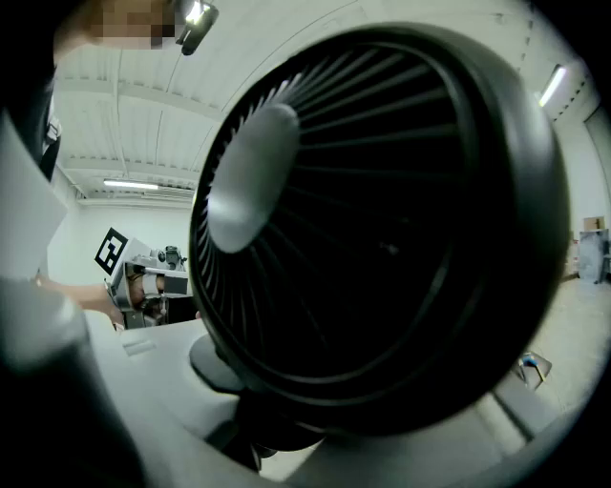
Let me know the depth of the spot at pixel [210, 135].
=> 167.8 centimetres.
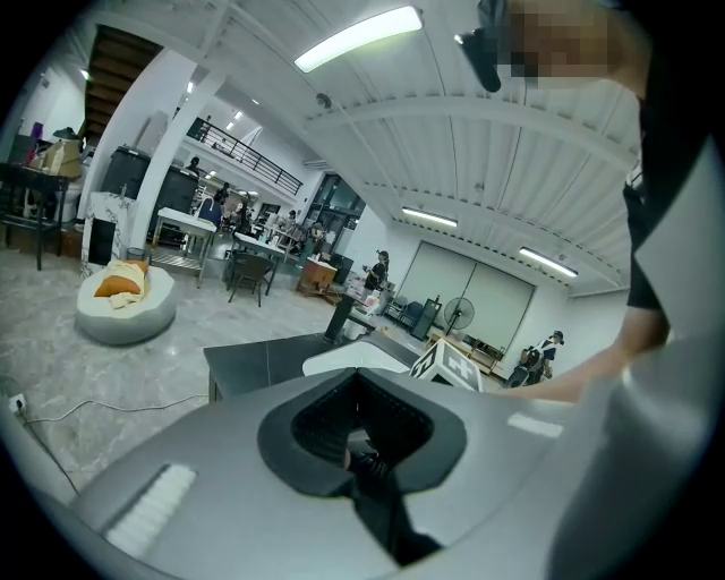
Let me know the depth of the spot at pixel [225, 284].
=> 218.1 centimetres.
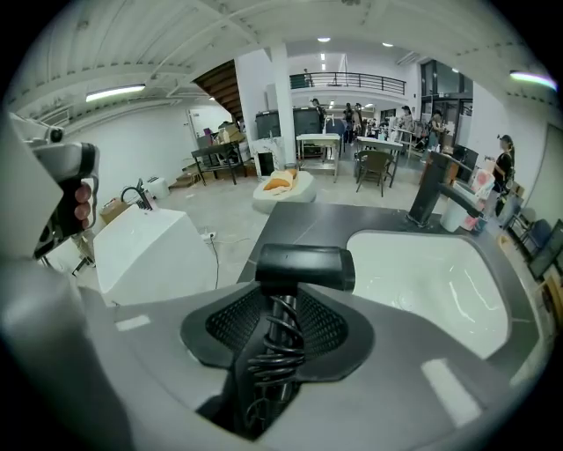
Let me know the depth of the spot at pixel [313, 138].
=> 195.0 centimetres.
